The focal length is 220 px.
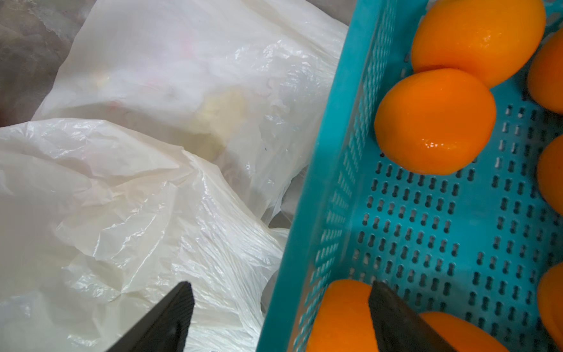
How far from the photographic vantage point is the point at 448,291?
174 mm

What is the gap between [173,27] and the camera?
0.232m

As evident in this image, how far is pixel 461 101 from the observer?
13.9 cm

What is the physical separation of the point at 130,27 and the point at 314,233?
0.997 feet

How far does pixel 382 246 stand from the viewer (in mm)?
186

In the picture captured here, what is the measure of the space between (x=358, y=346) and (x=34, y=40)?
53.2 centimetres

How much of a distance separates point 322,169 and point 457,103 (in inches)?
4.22

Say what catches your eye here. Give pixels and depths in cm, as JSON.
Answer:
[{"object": "teal basket", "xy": [407, 229], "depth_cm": 18.3}]

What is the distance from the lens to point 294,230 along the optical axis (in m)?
0.105

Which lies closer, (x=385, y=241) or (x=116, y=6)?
(x=385, y=241)

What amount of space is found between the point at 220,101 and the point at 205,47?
5.9 cm

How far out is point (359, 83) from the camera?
108mm

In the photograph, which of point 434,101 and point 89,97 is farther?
point 89,97

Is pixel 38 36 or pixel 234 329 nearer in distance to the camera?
pixel 234 329

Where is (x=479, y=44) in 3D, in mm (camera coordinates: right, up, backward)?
(130, 81, -141)

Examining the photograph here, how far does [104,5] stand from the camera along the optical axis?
0.258m

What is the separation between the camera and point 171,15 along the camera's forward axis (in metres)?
0.233

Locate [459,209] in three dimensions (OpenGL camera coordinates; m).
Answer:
(0.145, -0.026, -0.178)
